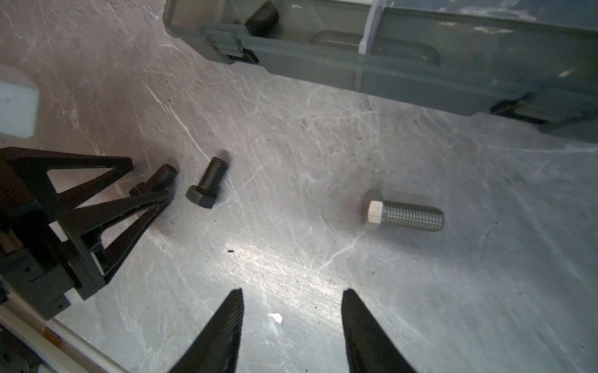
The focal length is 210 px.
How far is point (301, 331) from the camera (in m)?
0.173
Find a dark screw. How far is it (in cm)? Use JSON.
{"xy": [202, 193], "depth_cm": 17.7}
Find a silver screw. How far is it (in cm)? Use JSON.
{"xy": [424, 218], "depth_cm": 13.8}
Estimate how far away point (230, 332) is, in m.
0.076
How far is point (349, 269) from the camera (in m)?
0.164
